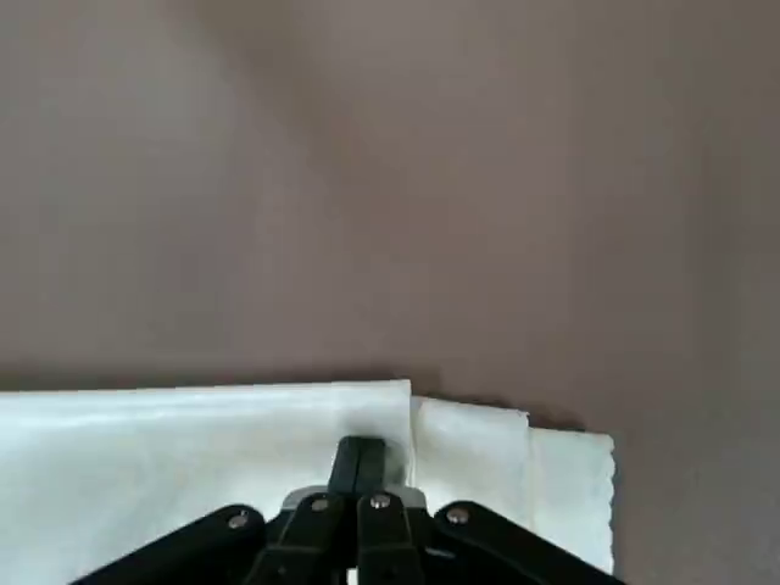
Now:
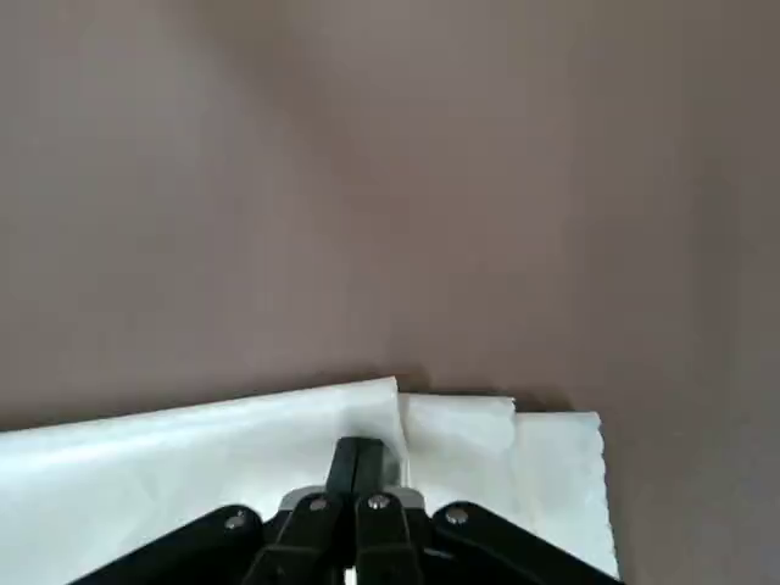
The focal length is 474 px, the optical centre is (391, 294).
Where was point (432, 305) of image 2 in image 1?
[436, 303]
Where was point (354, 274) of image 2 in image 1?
[358, 273]
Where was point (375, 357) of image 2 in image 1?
[380, 356]
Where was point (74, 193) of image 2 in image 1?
[77, 192]
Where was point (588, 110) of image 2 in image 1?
[592, 108]
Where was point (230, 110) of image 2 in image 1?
[234, 108]
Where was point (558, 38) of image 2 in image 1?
[563, 36]
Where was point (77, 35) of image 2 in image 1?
[79, 34]
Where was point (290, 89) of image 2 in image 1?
[293, 87]
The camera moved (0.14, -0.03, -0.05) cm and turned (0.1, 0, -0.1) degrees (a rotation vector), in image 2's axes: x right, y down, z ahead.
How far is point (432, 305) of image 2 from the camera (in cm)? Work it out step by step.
In image 1: (436, 303)
Lens distortion: small
Without the rotation = (436, 303) rotated by (-0.1, 0, 0.1) degrees = (436, 304)
Disparity in x = 436 - 432 = 4 px, too small to triangulate
Depth ≈ 16.2 cm
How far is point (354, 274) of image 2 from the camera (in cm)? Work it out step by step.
In image 1: (358, 273)
Lens distortion: small
Without the rotation = (358, 273) rotated by (-0.1, 0, 0.1) degrees = (358, 274)
Disparity in x = 358 - 354 = 4 px, too small to triangulate
Depth ≈ 16.7 cm
